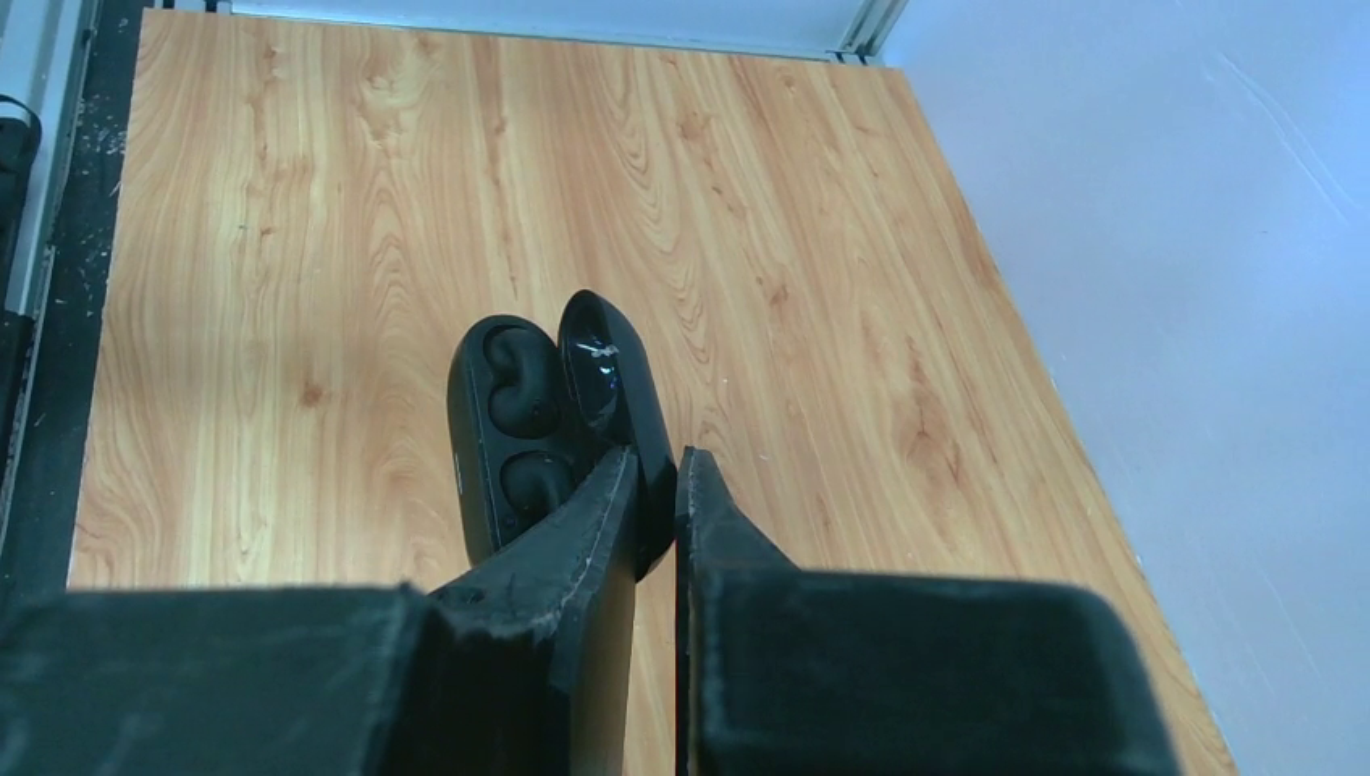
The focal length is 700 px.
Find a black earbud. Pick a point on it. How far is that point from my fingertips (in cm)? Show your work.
Where the fingertips would meet: pixel (650, 468), depth: about 14.9 cm
Black earbud: pixel (521, 351), depth: about 15.2 cm
Ahead = object depth - fingertip depth = 15.2 - 14.9 = 0.3 cm
Right of the fingertips: about -2.8 cm
Down from the fingertips: about -2.5 cm
Total distance = sqrt(ahead^2 + right^2 + down^2) = sqrt(0.3^2 + (-2.8)^2 + (-2.5)^2) = 3.8 cm
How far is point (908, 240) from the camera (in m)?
0.65
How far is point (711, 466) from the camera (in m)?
0.13
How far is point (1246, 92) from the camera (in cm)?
45.3
